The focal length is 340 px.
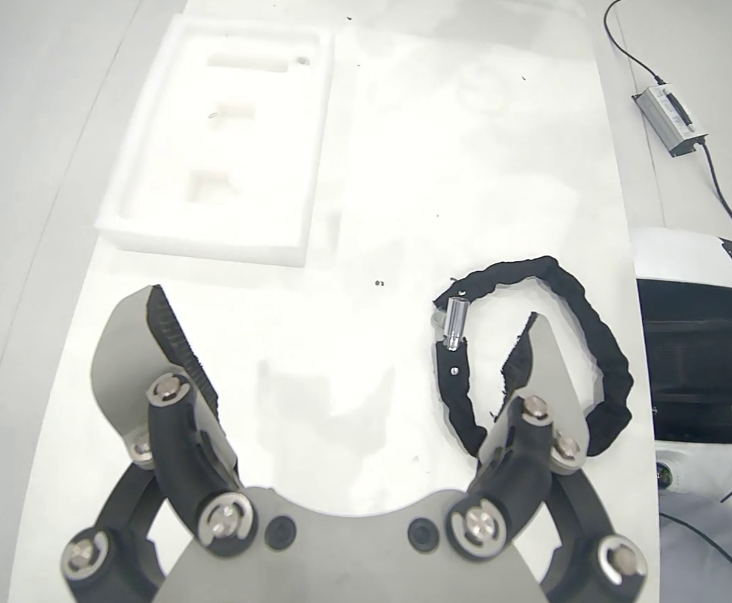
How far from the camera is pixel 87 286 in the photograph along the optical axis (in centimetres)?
32.9

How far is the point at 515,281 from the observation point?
13.63 inches

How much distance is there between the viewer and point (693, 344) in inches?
26.55

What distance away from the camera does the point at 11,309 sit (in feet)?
2.807

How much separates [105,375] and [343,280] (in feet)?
0.899

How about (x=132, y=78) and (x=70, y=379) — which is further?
(x=132, y=78)

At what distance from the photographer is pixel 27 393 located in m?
0.803

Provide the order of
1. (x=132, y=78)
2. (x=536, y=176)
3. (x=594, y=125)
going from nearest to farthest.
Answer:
1. (x=536, y=176)
2. (x=594, y=125)
3. (x=132, y=78)

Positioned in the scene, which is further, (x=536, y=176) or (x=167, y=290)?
(x=536, y=176)

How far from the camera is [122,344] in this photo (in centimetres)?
8.6

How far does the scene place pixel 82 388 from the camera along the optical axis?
0.986ft

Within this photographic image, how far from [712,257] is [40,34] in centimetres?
228.5

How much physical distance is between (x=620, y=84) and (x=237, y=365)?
1778 millimetres

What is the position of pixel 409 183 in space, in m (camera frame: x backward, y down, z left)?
(-0.388, -0.136, -0.051)

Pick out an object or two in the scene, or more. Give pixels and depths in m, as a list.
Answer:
- cylinder [453,323]: 0.311 m

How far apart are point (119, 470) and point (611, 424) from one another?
0.449 metres

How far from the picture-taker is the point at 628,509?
309 millimetres

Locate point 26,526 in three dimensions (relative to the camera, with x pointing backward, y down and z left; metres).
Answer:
(-0.264, 0.203, 0.304)
